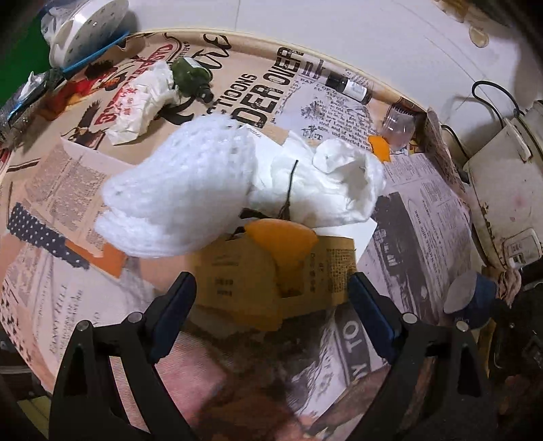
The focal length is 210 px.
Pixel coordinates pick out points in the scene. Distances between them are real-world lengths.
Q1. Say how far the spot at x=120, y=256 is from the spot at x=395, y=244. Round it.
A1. about 24 cm

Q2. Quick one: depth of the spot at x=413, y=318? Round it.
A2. about 6 cm

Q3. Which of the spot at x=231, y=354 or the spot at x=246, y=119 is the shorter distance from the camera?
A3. the spot at x=231, y=354

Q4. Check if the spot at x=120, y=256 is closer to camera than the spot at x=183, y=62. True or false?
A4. true

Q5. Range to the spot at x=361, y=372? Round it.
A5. about 12 cm

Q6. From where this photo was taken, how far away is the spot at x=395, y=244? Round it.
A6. about 18 cm

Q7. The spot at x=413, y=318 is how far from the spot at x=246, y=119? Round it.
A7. about 22 cm

